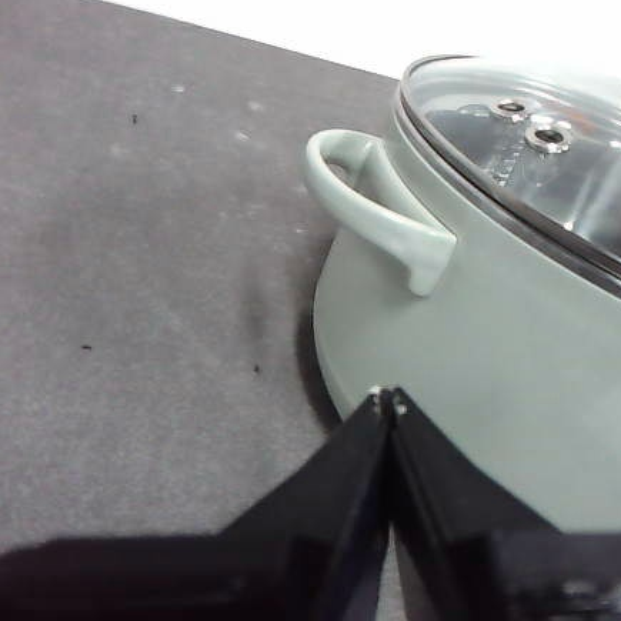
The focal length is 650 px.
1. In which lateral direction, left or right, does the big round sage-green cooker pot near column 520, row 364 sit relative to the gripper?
Right.
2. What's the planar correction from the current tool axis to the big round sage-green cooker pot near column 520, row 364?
40 mm to the right and 21 mm down.
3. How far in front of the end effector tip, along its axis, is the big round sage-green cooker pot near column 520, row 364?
Approx. 60 mm.
